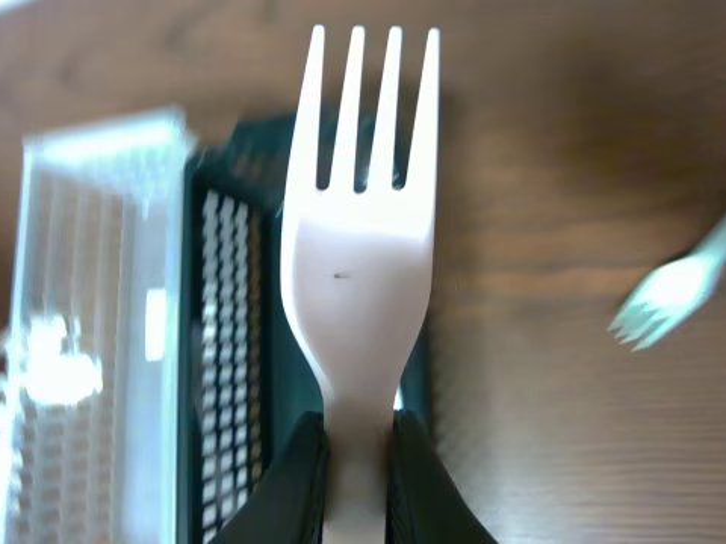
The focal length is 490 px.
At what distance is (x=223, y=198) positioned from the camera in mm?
291

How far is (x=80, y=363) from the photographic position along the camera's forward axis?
1.070 feet

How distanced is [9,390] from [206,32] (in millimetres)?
294

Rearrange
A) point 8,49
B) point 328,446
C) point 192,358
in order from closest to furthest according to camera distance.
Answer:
1. point 328,446
2. point 192,358
3. point 8,49

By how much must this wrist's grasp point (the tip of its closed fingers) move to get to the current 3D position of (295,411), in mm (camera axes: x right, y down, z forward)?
(-41, 55, 220)

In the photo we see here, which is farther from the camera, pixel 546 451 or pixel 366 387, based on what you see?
pixel 546 451

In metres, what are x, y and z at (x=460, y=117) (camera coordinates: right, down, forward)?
(0.063, -0.100, 0.316)

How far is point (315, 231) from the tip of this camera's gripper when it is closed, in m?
0.044

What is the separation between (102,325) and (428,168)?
12.30 inches

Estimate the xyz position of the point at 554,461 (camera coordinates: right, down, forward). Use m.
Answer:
(0.107, 0.106, 0.275)

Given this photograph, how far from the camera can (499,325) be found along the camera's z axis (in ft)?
0.959

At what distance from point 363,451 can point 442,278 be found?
227 mm

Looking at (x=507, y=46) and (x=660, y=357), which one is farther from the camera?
(x=507, y=46)

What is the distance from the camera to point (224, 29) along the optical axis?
382 mm

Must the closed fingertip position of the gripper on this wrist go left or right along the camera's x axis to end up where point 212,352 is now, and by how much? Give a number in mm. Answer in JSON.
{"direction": "left", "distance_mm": 82}

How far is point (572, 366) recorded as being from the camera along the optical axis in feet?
0.913

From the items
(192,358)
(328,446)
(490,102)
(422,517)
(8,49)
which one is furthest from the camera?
(8,49)

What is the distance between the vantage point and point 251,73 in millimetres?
369

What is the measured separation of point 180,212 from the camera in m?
0.265

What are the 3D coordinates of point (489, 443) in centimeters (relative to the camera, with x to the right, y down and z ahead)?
(7.3, 10.0, 28.6)

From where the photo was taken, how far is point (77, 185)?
1.070 feet

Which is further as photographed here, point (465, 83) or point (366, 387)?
point (465, 83)

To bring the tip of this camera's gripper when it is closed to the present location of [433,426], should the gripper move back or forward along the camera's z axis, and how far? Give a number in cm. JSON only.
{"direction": "forward", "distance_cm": 20.1}

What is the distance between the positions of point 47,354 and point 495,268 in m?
0.284

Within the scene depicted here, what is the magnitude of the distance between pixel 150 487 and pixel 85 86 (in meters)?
0.336

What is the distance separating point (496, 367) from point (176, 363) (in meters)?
0.179

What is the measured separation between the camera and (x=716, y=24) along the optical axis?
0.915 ft
